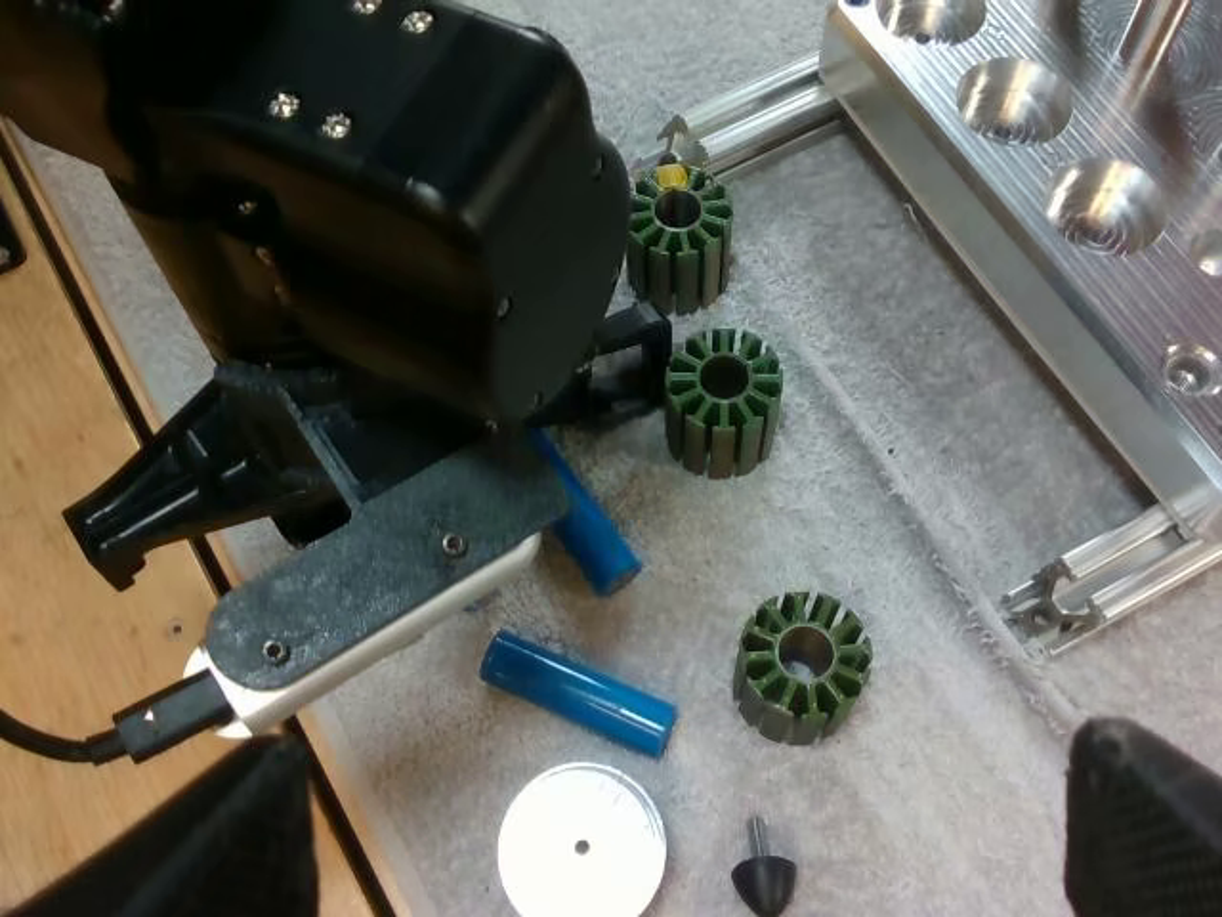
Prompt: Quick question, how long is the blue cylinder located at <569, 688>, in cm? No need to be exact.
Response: About 6 cm, I think.

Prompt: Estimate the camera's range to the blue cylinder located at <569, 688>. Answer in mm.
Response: The blue cylinder located at <569, 688> sits about 368 mm away.

